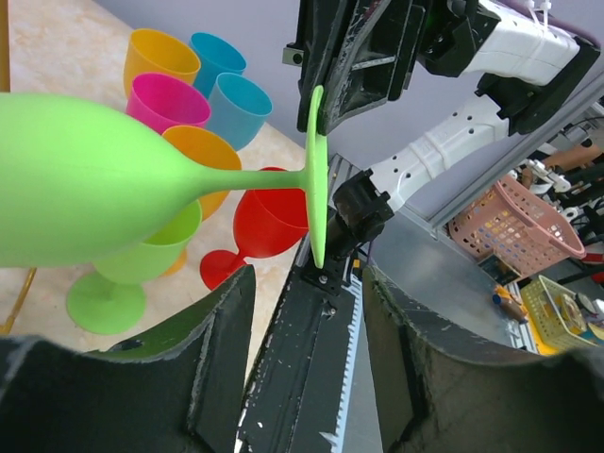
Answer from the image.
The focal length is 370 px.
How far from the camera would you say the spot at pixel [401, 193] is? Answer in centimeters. About 52.7 centimeters.
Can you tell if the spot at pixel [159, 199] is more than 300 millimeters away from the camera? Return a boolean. False
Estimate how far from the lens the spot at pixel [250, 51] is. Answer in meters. About 0.769 meters.
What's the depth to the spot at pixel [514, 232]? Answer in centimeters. About 84.7 centimeters.
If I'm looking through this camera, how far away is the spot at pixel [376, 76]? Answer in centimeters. About 20.0 centimeters.
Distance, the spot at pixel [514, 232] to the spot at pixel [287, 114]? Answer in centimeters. About 59.0 centimeters.
